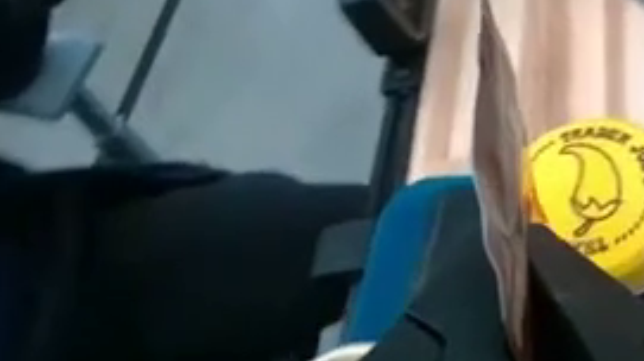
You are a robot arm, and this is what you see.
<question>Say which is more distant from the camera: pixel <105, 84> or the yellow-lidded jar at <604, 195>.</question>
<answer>Pixel <105, 84>.</answer>
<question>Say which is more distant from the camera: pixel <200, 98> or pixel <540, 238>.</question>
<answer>Pixel <200, 98>.</answer>
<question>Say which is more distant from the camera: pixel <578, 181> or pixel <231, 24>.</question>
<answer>Pixel <231, 24>.</answer>
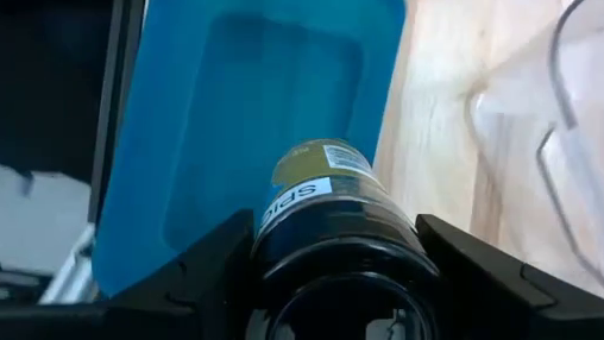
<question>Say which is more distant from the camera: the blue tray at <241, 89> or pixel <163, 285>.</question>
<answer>The blue tray at <241, 89>.</answer>
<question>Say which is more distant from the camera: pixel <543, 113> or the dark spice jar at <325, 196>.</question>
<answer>Pixel <543, 113>.</answer>
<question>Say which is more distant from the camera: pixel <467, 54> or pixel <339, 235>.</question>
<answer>Pixel <467, 54>.</answer>
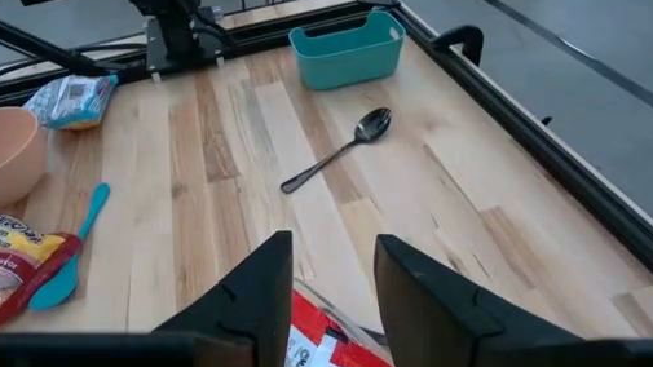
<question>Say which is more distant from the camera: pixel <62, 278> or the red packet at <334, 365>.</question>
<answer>Pixel <62, 278>.</answer>
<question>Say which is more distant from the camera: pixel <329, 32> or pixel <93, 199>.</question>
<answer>Pixel <329, 32>.</answer>
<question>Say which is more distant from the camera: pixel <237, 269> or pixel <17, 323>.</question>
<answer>Pixel <17, 323>.</answer>
